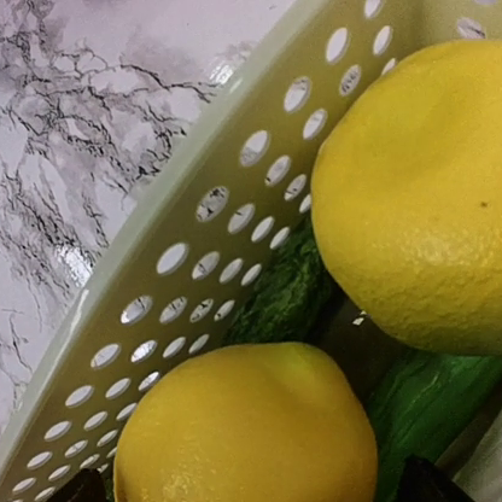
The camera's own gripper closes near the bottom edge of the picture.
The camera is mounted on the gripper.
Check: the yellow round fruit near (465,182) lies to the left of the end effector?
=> No
